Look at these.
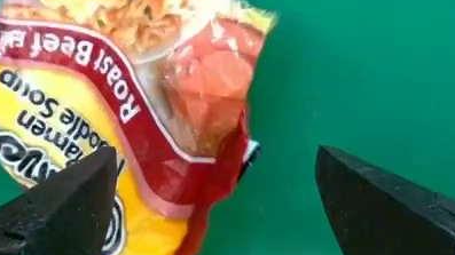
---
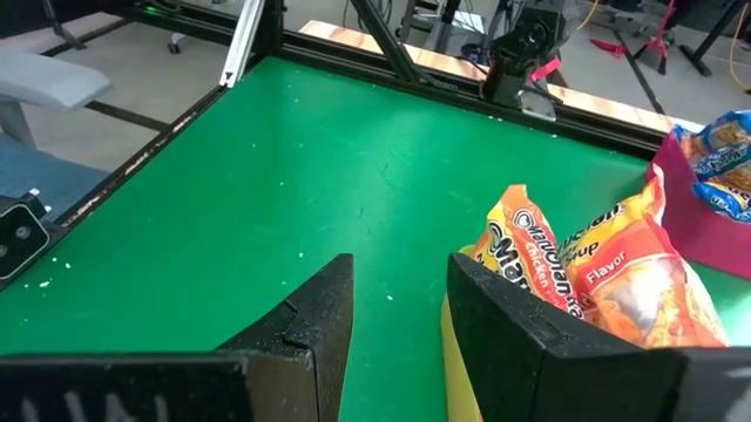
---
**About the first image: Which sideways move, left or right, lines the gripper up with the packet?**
left

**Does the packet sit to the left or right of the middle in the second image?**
right

